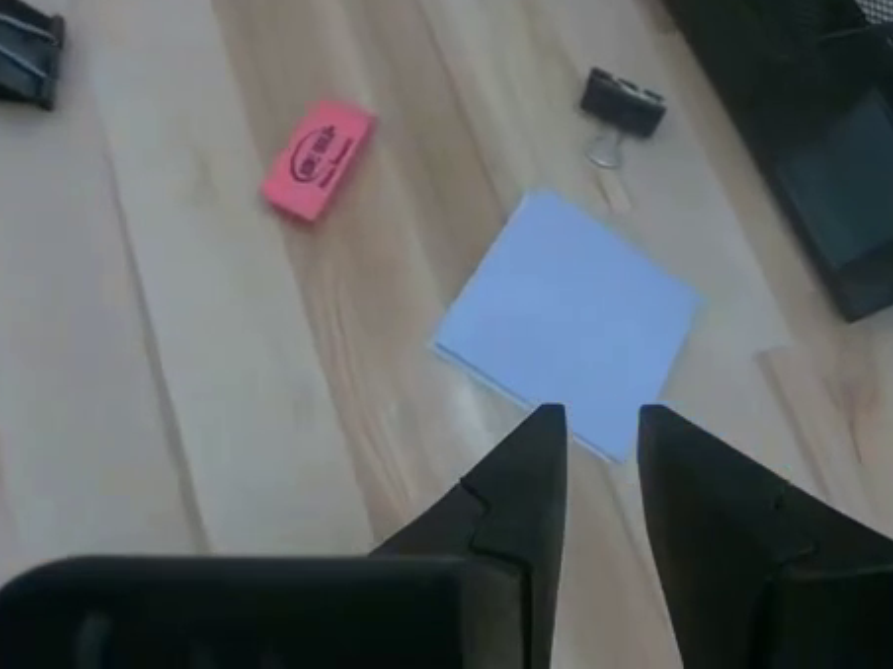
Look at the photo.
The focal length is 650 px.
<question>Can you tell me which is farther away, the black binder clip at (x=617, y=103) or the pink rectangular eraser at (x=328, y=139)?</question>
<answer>black binder clip</answer>
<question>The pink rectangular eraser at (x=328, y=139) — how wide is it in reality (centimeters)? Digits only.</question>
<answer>2.1</answer>
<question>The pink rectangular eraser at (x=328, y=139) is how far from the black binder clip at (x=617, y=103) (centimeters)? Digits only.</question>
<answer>11.2</answer>
